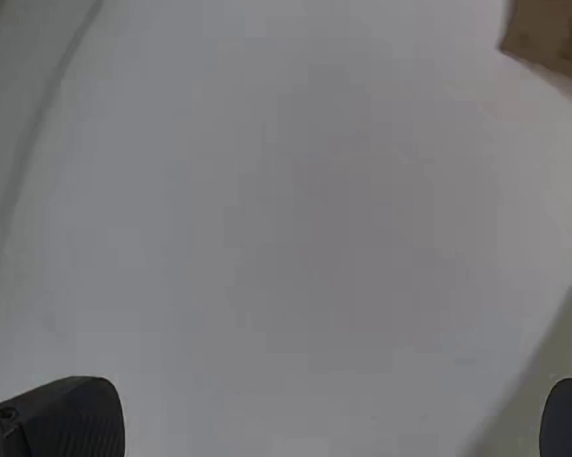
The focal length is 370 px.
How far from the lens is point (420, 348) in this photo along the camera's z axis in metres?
1.041

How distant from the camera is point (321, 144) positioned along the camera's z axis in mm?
1196

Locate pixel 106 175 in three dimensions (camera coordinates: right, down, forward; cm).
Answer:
(-81.1, -22.9, 156.6)

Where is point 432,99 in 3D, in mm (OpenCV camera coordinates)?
(453, -405, 1065)

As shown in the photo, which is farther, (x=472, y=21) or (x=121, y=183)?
(x=121, y=183)

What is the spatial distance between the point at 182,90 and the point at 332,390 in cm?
126.5

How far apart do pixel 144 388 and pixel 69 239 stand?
2.595 feet

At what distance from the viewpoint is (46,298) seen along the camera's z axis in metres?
1.712

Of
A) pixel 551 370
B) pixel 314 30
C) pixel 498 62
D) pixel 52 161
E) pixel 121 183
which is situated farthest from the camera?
pixel 52 161

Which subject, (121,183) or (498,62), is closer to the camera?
(498,62)

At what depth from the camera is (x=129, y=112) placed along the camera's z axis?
1545 millimetres

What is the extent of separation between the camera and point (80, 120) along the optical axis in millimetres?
1685

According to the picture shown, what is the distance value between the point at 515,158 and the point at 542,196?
14.1 cm

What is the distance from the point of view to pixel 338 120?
1.179 metres

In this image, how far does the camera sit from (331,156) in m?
1.182

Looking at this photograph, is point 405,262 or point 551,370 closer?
point 551,370

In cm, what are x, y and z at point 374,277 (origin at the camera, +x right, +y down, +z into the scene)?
(26.7, 15.0, 110.7)

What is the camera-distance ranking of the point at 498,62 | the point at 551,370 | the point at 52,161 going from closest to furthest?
the point at 551,370
the point at 498,62
the point at 52,161

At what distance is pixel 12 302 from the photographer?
1.869 metres

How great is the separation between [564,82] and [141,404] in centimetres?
199.6

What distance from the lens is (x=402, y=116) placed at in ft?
3.603

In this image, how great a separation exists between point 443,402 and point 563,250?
58.5cm

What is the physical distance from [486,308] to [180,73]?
144.1 cm
